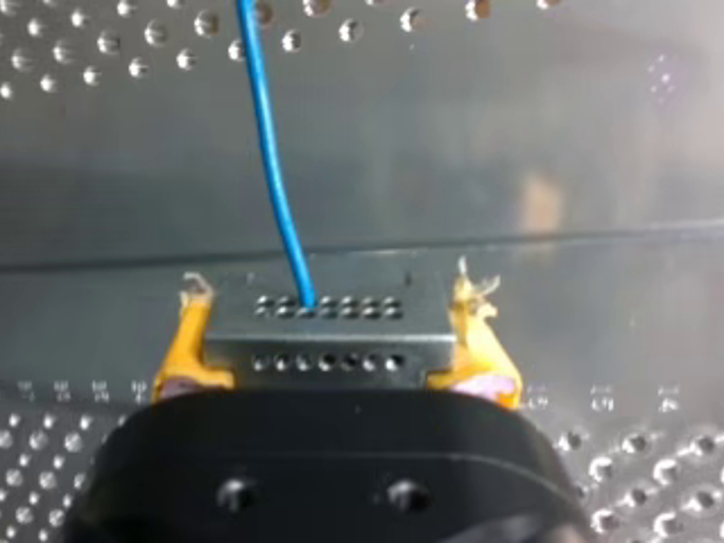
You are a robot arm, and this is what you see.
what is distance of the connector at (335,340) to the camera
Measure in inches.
4.5
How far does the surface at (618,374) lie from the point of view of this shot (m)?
0.244
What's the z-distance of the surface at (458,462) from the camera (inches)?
3.0
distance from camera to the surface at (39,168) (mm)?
269
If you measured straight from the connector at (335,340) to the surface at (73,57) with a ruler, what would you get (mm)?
196
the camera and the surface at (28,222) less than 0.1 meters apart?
No
